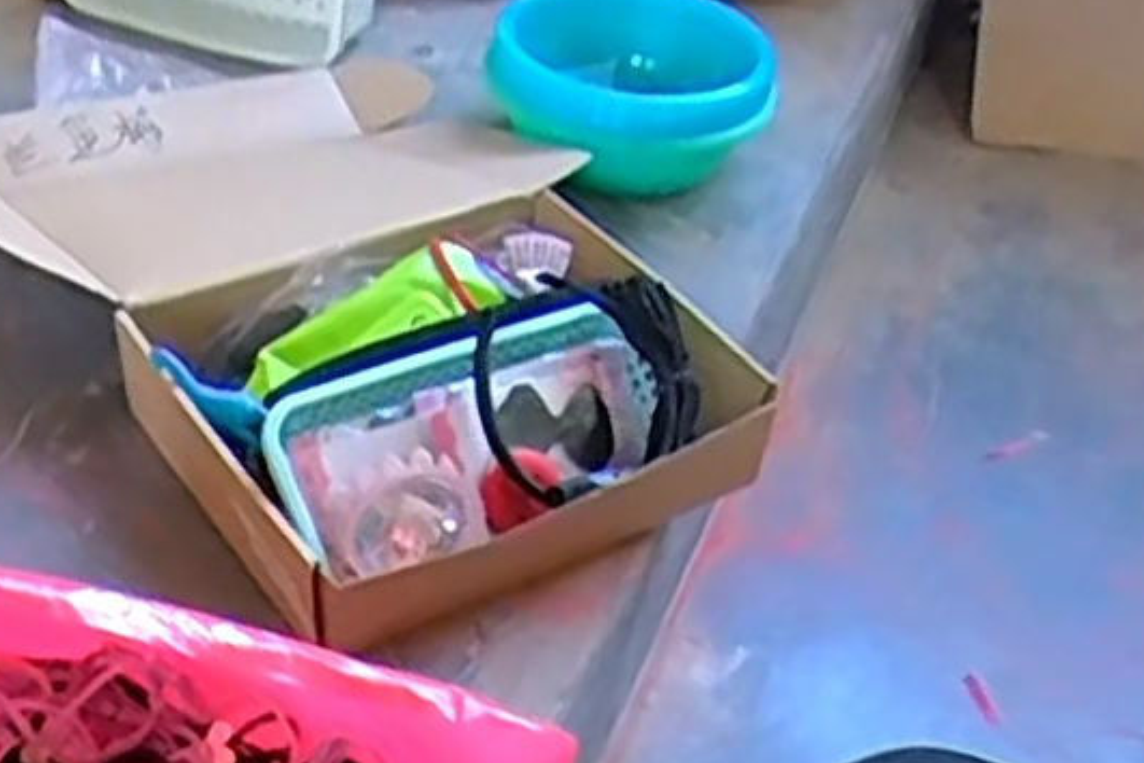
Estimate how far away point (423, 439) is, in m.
0.841
